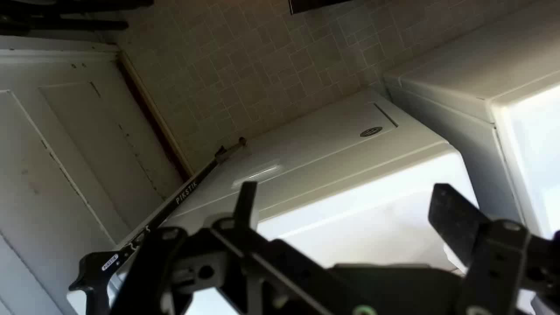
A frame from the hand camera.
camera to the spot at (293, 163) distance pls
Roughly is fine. Estimated at 74 cm.
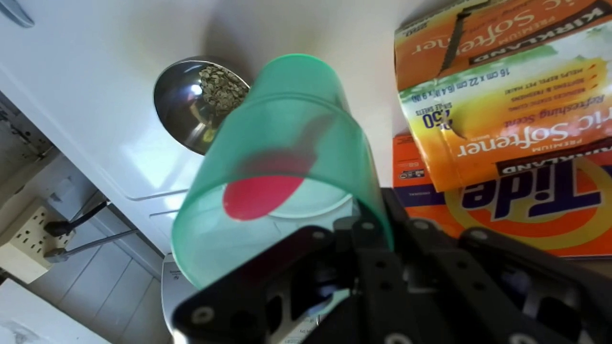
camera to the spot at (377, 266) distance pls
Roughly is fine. Estimated at 10 cm.
